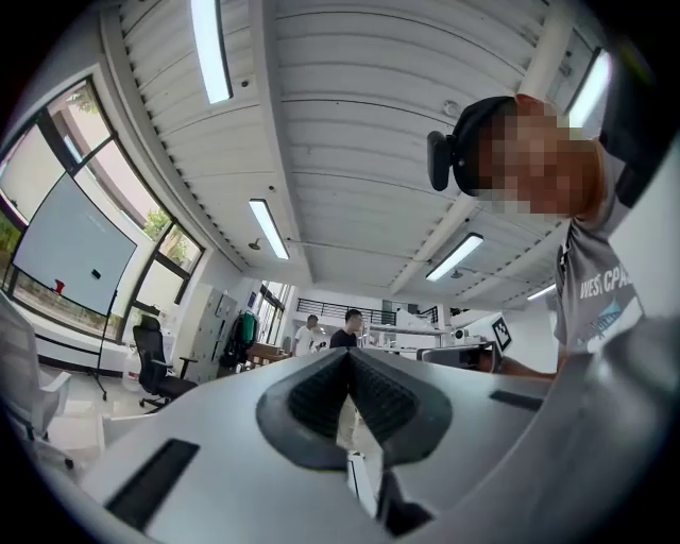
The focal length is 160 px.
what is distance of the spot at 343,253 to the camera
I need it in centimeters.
The camera is 288 centimeters from the spot at 343,253.
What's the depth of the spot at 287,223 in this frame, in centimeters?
232 centimeters or so.
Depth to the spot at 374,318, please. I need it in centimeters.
563 centimeters from the camera.
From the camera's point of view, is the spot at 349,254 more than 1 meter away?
Yes
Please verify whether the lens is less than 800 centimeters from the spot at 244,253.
Yes
